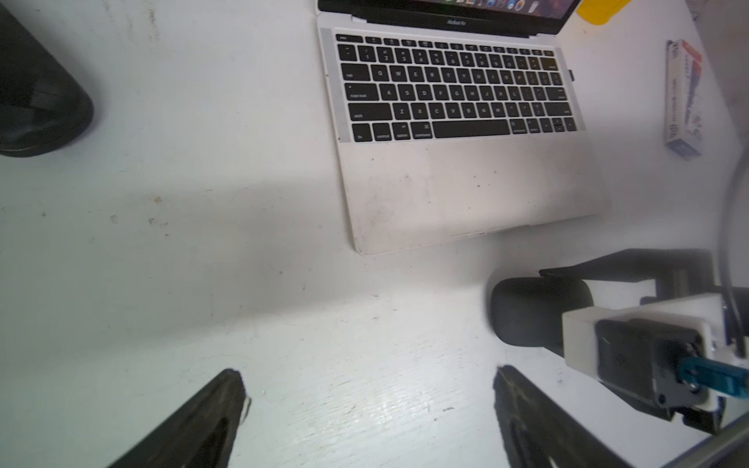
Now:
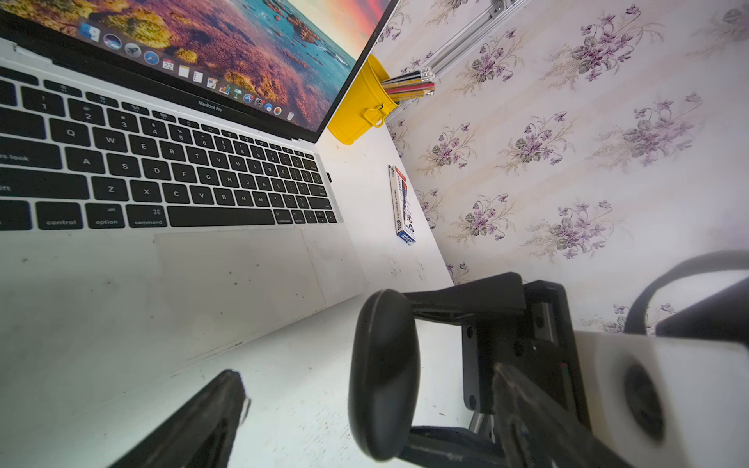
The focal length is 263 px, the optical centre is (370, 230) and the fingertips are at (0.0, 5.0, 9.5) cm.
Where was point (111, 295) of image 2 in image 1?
[409, 185]
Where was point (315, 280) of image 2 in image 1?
[547, 192]
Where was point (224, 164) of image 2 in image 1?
[468, 79]
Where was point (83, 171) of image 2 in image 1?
[388, 99]
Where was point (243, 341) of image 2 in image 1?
[485, 232]
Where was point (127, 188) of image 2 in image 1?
[409, 110]
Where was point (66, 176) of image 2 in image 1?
[381, 105]
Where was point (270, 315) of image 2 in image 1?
[505, 215]
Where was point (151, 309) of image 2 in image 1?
[428, 198]
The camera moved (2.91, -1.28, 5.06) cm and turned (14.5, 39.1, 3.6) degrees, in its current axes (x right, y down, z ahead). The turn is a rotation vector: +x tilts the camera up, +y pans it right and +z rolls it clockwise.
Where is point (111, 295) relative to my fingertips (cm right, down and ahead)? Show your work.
Same point in image 1: (409, 185)
Lens distortion: small
Corrected for the turn = (409, 185) rotated by (-14.5, -39.1, -3.6) degrees = (213, 257)
Disparity in x = 213 − 111 = 102 px
Pixels from centre = 213 − 370 = -157 px
Depth = (focal length × move right − pixels from centre × move ahead) / disparity = (263 × 2.91 − (-157) × 5.06) / 102 = (765.33 − (-794.42)) / 102 = 1559.75 / 102 = 15.3 cm
Right of the camera ≈ -15.1 cm
Down from the camera ≈ 3.6 cm
From the fingertips = (right, down, depth) − fingertips = (-15.1, 3.6, 15.3) − (0.0, 5.0, 9.5) = (-15.1, -1.4, 5.8) cm
Would closing now pinch that exact spot? no
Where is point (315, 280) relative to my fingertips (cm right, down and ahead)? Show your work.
Same point in image 1: (547, 192)
Lens distortion: small
Corrected for the turn = (547, 192) rotated by (-14.5, -39.1, -3.6) degrees = (345, 258)
Disparity in x = 345 − 315 = 30 px
Pixels from centre = 345 − 370 = -25 px
Depth = (focal length × move right − pixels from centre × move ahead) / disparity = (263 × 2.91 − (-25) × 5.06) / 30 = (765.33 − (-126.5)) / 30 = 891.83 / 30 = 29.7 cm
Right of the camera ≈ -6.3 cm
Down from the camera ≈ 5.3 cm
From the fingertips = (right, down, depth) − fingertips = (-6.3, 5.3, 29.7) − (0.0, 5.0, 9.5) = (-6.3, 0.3, 20.2) cm
Would closing now pinch that exact spot? no
